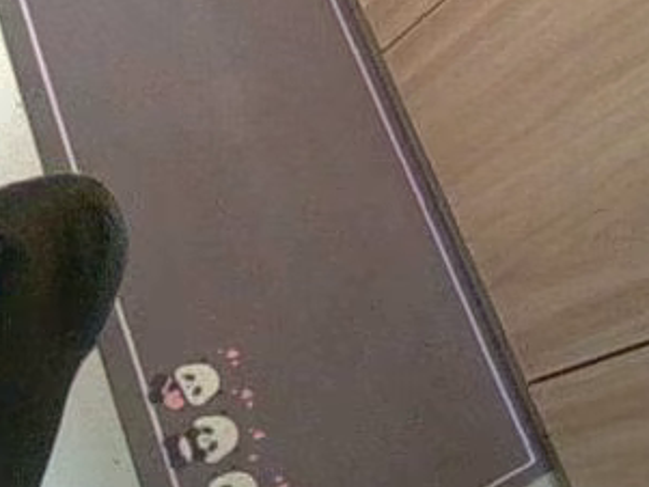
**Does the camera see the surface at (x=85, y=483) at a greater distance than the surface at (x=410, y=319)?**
Nope

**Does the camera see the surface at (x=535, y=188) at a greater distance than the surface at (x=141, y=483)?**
Yep

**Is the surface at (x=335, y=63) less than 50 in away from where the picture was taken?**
Yep

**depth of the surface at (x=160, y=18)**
35.8 in

